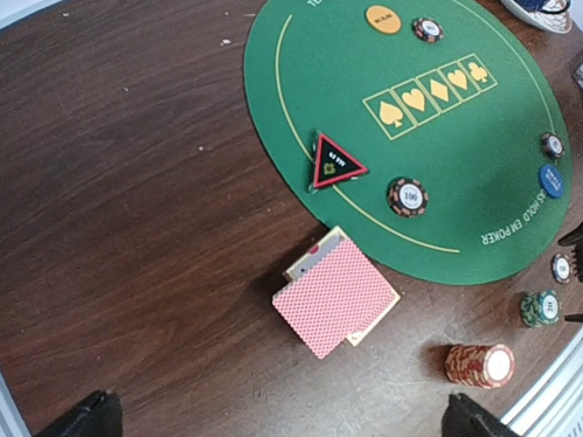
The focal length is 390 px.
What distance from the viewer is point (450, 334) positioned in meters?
0.37

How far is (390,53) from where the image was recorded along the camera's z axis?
459mm

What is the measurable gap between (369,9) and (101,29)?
347 millimetres

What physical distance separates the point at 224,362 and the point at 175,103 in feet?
0.85

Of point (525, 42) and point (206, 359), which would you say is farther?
point (525, 42)

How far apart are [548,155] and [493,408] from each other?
34.6cm

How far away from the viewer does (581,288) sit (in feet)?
1.40

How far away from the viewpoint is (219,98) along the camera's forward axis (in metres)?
0.39

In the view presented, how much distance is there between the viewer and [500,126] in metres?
0.47

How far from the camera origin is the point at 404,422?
0.34m

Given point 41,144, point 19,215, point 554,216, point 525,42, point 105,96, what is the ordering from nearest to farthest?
1. point 19,215
2. point 41,144
3. point 105,96
4. point 554,216
5. point 525,42

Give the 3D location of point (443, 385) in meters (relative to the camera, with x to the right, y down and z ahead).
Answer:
(0.156, 0.169, 0.356)

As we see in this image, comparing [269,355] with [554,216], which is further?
[554,216]

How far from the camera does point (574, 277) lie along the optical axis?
0.43m

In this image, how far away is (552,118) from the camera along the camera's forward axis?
49.9 cm

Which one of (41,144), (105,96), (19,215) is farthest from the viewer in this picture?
(105,96)

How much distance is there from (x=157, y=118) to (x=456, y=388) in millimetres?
414

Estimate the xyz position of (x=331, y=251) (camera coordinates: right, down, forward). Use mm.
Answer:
(34, 29, 336)

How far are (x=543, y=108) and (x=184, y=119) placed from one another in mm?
514

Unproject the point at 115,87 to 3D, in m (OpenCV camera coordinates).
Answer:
(-0.188, -0.141, 0.375)

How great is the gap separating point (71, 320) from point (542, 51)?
0.78 metres

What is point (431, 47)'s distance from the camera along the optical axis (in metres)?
0.48

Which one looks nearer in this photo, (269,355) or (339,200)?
(269,355)
